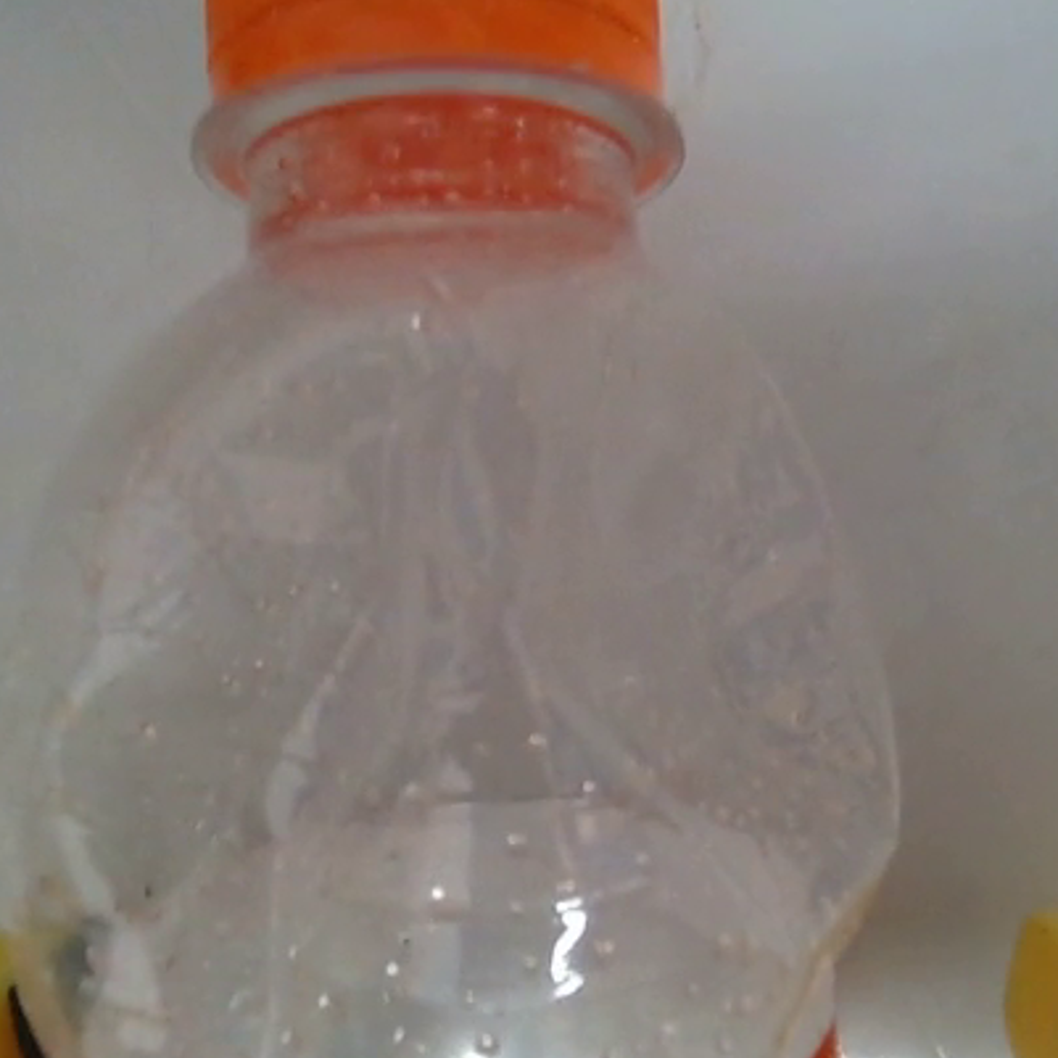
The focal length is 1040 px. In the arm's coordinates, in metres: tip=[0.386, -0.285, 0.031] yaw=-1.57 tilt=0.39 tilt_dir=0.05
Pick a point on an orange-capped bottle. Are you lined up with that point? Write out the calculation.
Orange-capped bottle: pixel (455, 740)
Going straight down, the gripper lands at: (565, 965)
Offset right in the image ≈ -0.007 m
Offset up in the image ≈ 0.025 m
Image right, in the arm's axes = (cos(yaw), sin(yaw)) = (cos(-1.57), sin(-1.57)) = (0.001, -1.000)
Image up, in the arm's axes = (-sin(yaw), cos(yaw)) = (1.000, 0.001)
Move = offset right × image right + offset up × image up = -0.007 × (0.001, -1.000) + 0.025 × (1.000, 0.001) = (0.025, 0.007) m
Goal = tip + move = (0.386, -0.285) + (0.025, 0.007) = (0.411, -0.278) m
Distance to move = √(0.025² + 0.007²) = 0.026 m
Lined up (within 0.02 m)? 0.026 ≥ 0.02, so no
